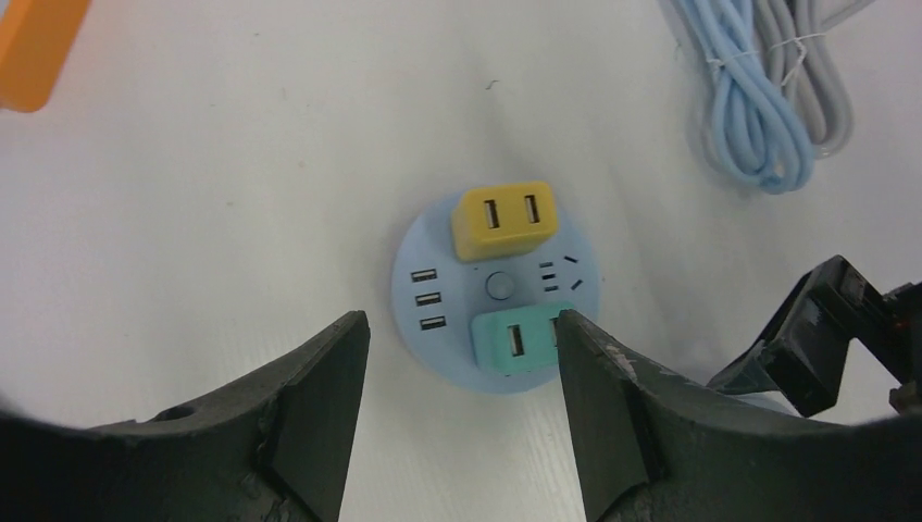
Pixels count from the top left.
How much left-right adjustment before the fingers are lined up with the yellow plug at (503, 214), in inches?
About 0.7 in to the right, I think.
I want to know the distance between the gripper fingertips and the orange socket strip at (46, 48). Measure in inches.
roughly 10.3 in
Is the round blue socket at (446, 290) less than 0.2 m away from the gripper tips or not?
yep
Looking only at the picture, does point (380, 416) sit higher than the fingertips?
Nope.
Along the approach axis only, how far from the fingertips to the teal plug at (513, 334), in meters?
Close to 0.020 m.
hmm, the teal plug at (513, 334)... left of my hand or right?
Should be right.
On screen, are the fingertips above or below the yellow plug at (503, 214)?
The fingertips appear below the yellow plug at (503, 214) in the image.
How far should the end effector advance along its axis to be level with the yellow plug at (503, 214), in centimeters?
Roughly 6.1 cm ahead of the tips.
